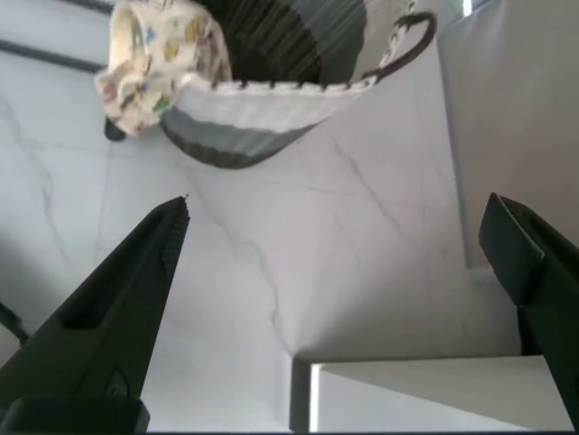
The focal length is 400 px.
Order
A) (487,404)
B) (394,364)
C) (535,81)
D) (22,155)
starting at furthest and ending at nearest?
(535,81)
(394,364)
(22,155)
(487,404)

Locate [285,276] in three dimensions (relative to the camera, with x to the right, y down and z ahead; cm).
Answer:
(-0.7, 13.1, 88.4)

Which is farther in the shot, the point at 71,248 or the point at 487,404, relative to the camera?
the point at 71,248

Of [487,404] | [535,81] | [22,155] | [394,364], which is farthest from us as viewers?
[535,81]

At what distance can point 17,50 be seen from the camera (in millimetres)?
748

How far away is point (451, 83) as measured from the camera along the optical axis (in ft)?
4.024

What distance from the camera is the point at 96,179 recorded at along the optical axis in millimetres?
763

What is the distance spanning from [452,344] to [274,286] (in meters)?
0.537

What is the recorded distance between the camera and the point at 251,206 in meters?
0.880

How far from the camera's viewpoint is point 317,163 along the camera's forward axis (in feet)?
3.184

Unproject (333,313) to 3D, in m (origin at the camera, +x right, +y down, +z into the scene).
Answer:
(0.104, 0.222, 0.917)

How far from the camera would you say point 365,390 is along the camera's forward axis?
63.9 centimetres

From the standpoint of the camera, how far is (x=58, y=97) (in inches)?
29.99

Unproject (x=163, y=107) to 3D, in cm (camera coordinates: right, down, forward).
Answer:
(-15.2, -13.3, 48.4)

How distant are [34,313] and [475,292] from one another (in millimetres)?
1059

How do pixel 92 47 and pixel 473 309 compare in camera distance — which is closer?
pixel 92 47

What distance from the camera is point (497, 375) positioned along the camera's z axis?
73.8cm

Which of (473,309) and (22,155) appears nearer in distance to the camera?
(22,155)

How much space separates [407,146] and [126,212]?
0.751 m

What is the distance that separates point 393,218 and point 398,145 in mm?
215

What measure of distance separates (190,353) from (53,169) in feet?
1.401

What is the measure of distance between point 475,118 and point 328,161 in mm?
499

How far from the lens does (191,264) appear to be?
806 millimetres
